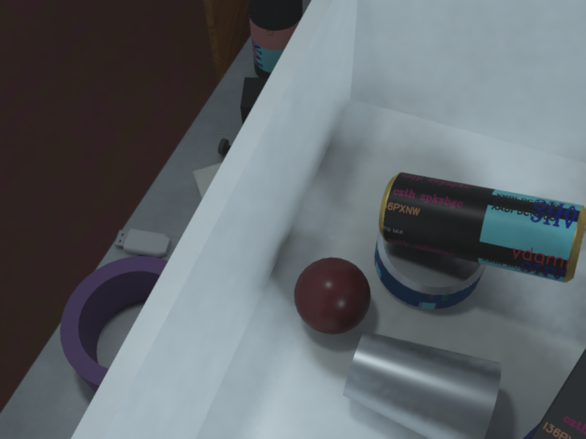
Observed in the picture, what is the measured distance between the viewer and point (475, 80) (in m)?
0.557

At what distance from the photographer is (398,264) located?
49.9cm

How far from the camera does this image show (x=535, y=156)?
0.592m

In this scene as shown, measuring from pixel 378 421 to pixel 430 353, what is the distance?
7.1 centimetres

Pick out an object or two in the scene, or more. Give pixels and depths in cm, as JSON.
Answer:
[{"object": "plug", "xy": [143, 242], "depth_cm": 54.8}, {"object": "cup", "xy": [424, 386], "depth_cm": 42.4}]

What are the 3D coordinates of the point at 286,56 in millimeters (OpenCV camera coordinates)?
(-5, -106, 432)

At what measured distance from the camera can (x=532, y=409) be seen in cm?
47.4

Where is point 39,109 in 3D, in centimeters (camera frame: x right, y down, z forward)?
(-54.9, -23.9, 144.3)

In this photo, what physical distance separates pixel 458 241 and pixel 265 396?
178mm

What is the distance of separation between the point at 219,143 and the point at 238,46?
0.979 metres

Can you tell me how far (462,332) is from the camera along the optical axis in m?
0.506

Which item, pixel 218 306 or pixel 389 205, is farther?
pixel 389 205

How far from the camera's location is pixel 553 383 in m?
0.484

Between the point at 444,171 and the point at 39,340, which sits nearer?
the point at 444,171

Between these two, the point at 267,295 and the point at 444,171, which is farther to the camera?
the point at 444,171

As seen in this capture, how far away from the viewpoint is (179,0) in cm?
161.9

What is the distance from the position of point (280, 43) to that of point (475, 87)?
17.7cm

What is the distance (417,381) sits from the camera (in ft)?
1.396
